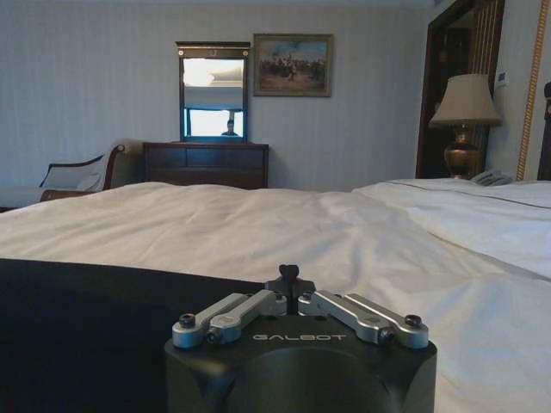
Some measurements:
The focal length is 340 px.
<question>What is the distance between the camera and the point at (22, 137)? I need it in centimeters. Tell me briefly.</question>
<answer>The point at (22, 137) sits about 356 centimeters away.</answer>
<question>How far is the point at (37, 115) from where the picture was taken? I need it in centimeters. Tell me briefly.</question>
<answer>Approximately 353 centimeters.</answer>
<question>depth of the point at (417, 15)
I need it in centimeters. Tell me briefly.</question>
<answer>It's roughly 335 centimeters from the lens.</answer>
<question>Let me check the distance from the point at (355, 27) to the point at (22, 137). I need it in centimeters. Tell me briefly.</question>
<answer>~367 centimeters</answer>
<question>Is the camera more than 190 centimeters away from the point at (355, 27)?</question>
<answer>yes</answer>
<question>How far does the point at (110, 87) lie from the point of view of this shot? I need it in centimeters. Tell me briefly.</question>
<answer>Estimated at 348 centimeters.</answer>
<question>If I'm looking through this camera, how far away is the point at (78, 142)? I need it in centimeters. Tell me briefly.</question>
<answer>It's about 356 centimeters away.</answer>
